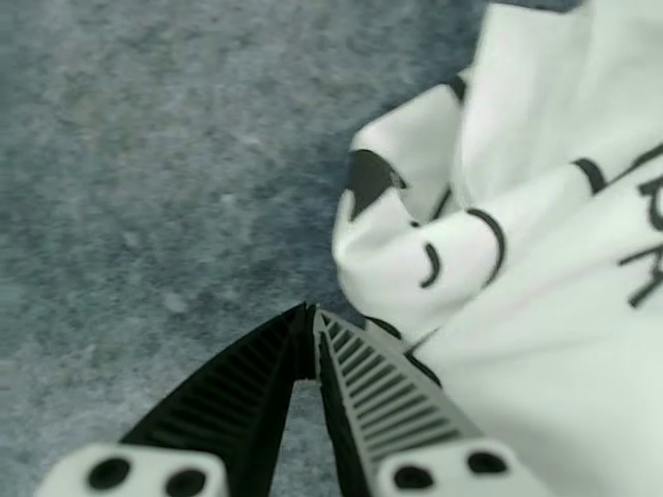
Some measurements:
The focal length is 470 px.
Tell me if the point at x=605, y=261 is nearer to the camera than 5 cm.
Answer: no
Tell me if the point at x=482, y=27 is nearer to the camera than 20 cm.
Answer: yes
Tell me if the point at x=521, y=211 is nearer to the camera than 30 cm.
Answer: yes
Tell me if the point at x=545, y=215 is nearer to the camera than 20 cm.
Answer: yes
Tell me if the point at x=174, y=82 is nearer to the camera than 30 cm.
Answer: yes
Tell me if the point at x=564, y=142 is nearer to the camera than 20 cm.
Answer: yes
